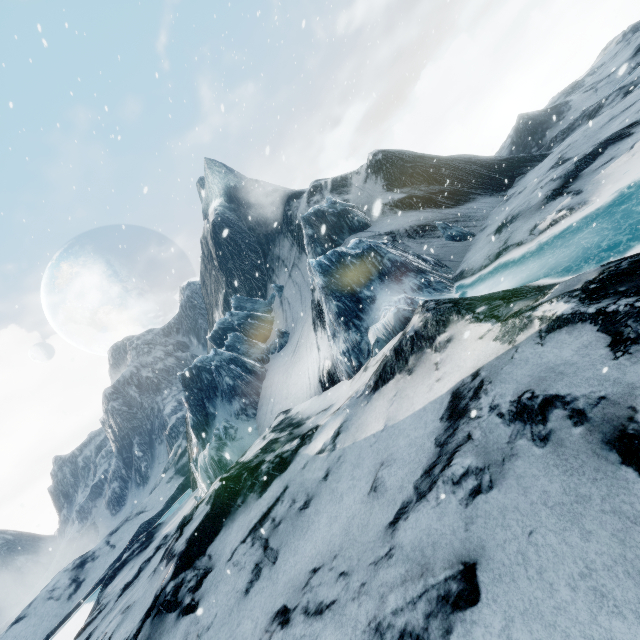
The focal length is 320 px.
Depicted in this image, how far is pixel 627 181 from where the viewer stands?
9328 mm

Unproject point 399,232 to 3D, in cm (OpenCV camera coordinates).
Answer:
(545, -600, 2195)

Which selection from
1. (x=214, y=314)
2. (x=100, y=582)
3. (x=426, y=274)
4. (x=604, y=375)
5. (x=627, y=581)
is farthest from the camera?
(x=214, y=314)

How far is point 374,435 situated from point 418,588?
4.26 m

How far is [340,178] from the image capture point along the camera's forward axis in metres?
33.5

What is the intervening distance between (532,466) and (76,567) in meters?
44.2

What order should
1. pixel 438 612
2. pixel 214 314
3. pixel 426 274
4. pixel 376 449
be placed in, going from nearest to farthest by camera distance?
1. pixel 438 612
2. pixel 376 449
3. pixel 426 274
4. pixel 214 314

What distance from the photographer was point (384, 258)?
1728 cm

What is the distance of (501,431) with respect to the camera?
4.12 m

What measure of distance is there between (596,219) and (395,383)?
751 centimetres

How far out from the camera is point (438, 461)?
4.82 m

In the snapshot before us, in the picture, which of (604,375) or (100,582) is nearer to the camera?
(604,375)

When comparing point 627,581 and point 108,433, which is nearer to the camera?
point 627,581

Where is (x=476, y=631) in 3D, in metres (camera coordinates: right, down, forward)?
(1.34, 2.67, 2.74)

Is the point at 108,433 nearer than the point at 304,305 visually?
No

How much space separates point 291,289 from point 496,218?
757 inches

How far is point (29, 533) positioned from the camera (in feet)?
247

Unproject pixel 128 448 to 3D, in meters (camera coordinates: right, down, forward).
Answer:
(-35.72, 23.97, 59.69)

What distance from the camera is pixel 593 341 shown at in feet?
12.9

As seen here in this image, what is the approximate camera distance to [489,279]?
1238 centimetres

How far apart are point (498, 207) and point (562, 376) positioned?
59.9ft

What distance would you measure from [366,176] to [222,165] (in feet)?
103

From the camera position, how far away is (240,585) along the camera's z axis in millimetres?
6664
